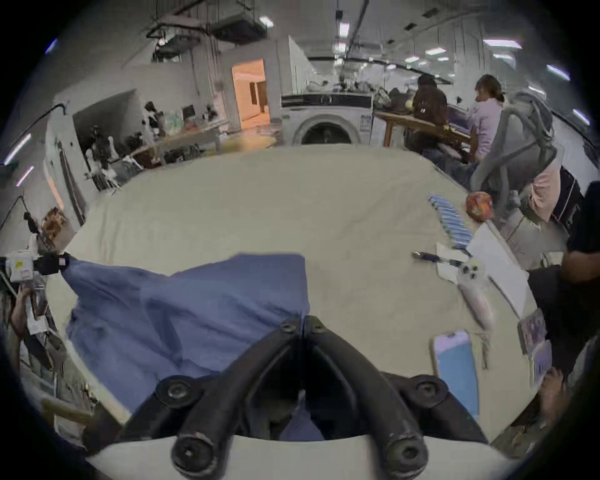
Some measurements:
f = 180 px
As far as I can tell, the surface at (262, 106) is 480.0 centimeters from the camera.
As far as I can tell, the surface at (194, 160) is 89.3 centimeters from the camera.
As far as I can tell, the surface at (386, 259) is 28.4 centimeters from the camera.
As far as I can tell, the surface at (265, 122) is 511.3 centimeters from the camera.
